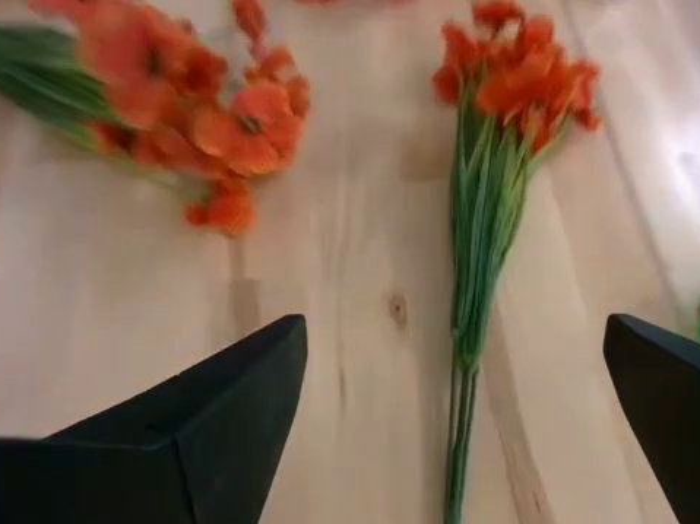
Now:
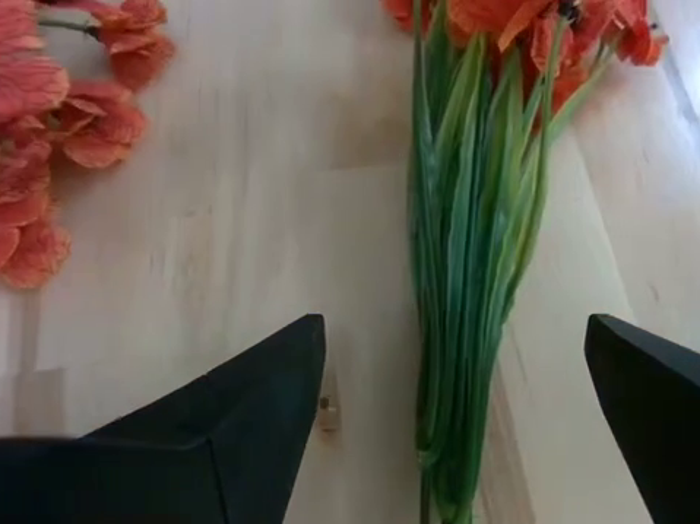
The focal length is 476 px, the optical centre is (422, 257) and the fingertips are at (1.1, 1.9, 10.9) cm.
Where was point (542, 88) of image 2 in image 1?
[529, 141]
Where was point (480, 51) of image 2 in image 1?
[493, 120]
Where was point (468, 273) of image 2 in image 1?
[481, 240]
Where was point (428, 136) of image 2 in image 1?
[463, 166]
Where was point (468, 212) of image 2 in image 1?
[483, 206]
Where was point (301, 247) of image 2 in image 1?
[387, 224]
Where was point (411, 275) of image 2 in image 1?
[450, 244]
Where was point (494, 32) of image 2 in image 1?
[501, 113]
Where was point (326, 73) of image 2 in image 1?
[400, 124]
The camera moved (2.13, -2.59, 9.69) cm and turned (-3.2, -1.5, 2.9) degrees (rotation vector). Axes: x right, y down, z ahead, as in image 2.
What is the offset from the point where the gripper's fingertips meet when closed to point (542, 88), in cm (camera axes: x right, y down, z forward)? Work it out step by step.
Same point in image 1: (529, 141)
Lens distortion: small, but there's too little parallax to triangulate reliably
Depth ≈ 12.7 cm
Right of the camera = (x - centre x) · depth / focal length = (542 - 422) · 12.7 / 476 = 3.2 cm
Down from the camera = (y - centre y) · depth / focal length = (88 - 257) · 12.7 / 476 = -4.5 cm
Offset = (right, down, depth) - fingertips = (3.2, -4.5, 12.7) - (1.1, 1.9, 10.9) = (2.1, -6.4, 1.8) cm
Between the fingers? no
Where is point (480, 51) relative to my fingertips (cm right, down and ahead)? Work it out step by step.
Same point in image 1: (493, 120)
Lens distortion: small
Without the rotation = (493, 120) rotated by (3.2, 1.5, -2.9) degrees = (499, 86)
Parallax in y = 86 - 51 = 35 px
Pixels from centre = 86 - 257 = -171 px
Depth = (focal length · move down - pixels from centre · move ahead) / parallax = (476 · (-2.59) - (-171) · 9.69) / 35 = (-1232.84 - (-1656.99)) / 35 = 424.15 / 35 = 12.1 cm
Right of the camera = (x - centre x) · depth / focal length = (480 - 422) · 12.1 / 476 = 1.5 cm
Down from the camera = (y - centre y) · depth / focal length = (51 - 257) · 12.1 / 476 = -5.2 cm
Offset = (right, down, depth) - fingertips = (1.5, -5.2, 12.1) - (1.1, 1.9, 10.9) = (0.4, -7.1, 1.2) cm
Between the fingers? no
